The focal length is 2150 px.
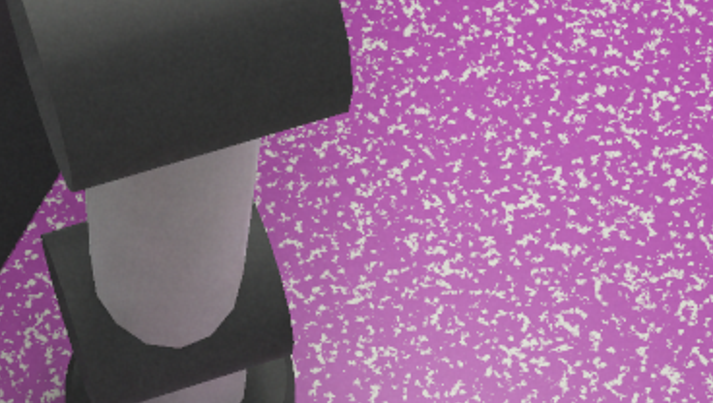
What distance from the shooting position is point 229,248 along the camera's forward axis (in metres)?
0.89

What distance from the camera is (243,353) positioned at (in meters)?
1.01

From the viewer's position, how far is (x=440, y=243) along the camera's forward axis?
118.5cm

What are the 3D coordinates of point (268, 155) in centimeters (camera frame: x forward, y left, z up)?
(121.6, 5.0, 2.6)

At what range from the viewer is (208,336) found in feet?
3.25

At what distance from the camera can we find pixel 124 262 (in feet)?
2.90

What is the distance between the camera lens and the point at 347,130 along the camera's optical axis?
1226 millimetres

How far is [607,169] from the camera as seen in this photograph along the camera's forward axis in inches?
47.71

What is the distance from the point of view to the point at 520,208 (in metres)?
1.20

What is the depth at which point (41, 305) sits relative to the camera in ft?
3.81
